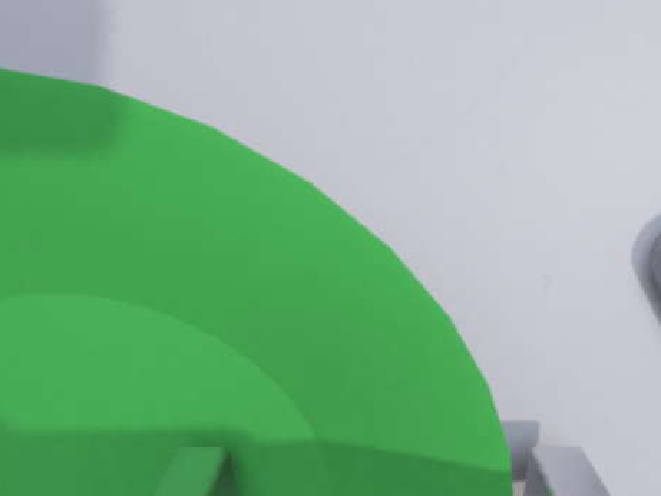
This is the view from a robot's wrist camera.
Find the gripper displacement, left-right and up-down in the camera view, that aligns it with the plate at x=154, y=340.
2.2 inches left, 1.5 inches up
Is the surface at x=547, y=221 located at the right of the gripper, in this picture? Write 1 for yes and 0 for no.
1
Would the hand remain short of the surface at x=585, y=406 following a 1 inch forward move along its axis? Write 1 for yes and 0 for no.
0
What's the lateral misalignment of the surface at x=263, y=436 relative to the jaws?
1.2 inches left
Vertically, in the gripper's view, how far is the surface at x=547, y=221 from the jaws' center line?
2.6 inches up
